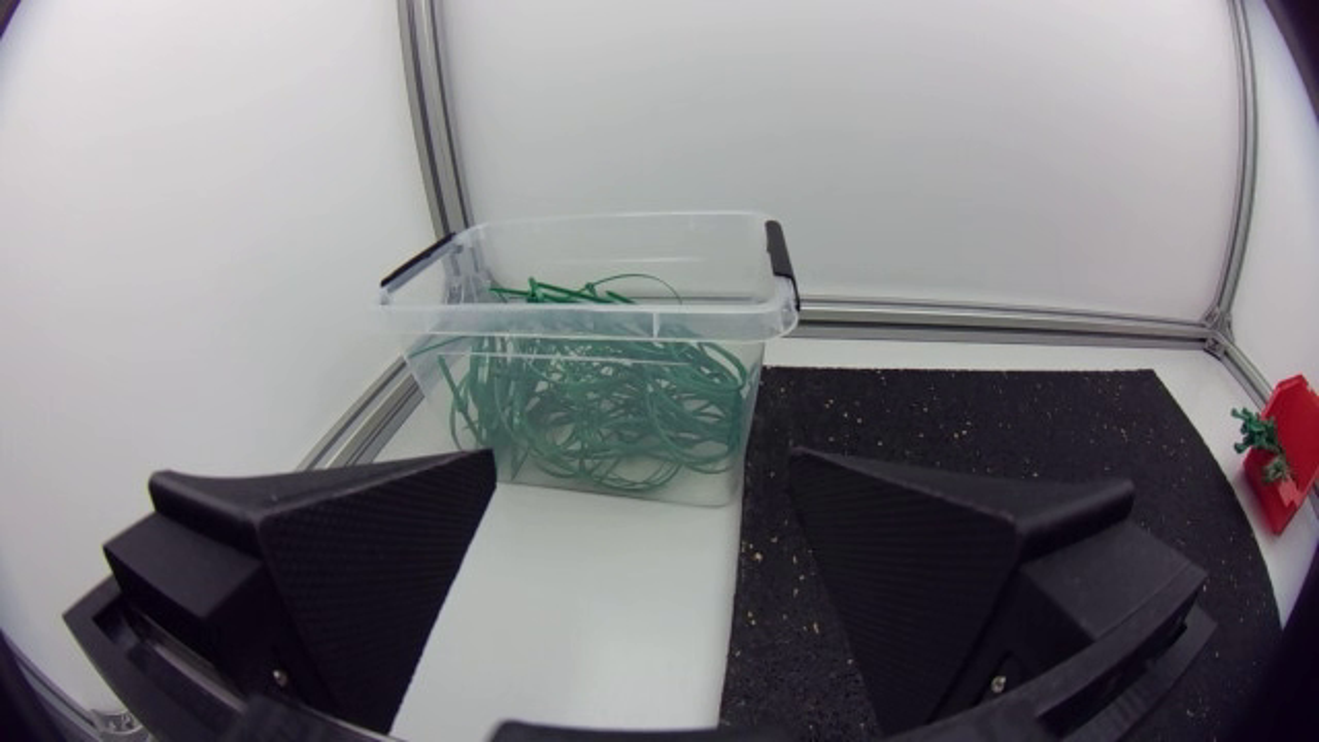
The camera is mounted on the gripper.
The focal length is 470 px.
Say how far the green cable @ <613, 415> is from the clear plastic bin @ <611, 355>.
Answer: 5.1 cm
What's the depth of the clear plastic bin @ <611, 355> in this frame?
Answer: 26.0 cm
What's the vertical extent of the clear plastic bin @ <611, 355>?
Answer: 17.6 cm
